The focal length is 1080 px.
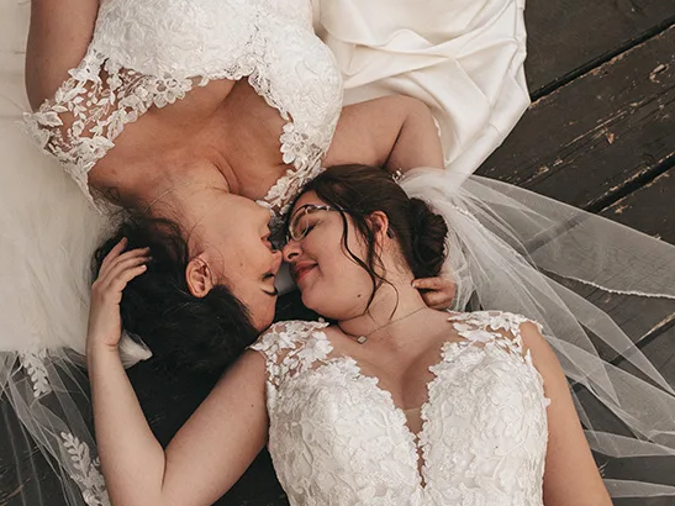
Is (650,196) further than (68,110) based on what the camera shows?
Yes

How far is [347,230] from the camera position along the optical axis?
7.38 feet

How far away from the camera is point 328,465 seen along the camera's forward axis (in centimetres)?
200

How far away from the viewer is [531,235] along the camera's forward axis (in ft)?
8.62

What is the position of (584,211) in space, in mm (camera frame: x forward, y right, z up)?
(2728, 611, 103)

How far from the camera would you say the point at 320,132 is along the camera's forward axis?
2300 mm

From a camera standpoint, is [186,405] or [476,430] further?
[186,405]

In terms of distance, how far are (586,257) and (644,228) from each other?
0.34 metres

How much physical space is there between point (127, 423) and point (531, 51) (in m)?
1.63

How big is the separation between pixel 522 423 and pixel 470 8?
117 cm

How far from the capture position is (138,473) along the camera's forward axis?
209 cm

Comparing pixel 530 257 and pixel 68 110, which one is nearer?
pixel 68 110

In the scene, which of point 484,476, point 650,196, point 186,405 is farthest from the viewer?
point 650,196

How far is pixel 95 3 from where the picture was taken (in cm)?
225

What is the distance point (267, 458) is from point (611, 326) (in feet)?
2.75

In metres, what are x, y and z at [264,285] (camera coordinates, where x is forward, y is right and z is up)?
(2.25, -0.15, -0.07)

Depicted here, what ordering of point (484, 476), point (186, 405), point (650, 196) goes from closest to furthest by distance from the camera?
point (484, 476) < point (186, 405) < point (650, 196)

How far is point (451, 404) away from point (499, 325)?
0.26 metres

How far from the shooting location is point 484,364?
210cm

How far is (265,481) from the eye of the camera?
243 cm

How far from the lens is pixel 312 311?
259 cm

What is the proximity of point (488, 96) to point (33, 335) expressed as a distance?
1269 millimetres

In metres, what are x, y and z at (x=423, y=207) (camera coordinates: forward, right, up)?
(2.38, 0.19, 0.10)
